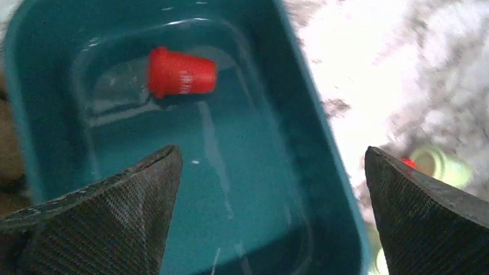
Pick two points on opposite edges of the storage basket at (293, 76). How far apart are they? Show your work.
Physical size ~ 16.4 cm
Opposite edges: (30, 185), (326, 118)
Size in pixels = sqrt((326 - 30)**2 + (185 - 118)**2) = 303 px
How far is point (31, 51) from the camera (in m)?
0.193
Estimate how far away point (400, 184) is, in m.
0.105
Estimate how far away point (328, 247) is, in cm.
24.1
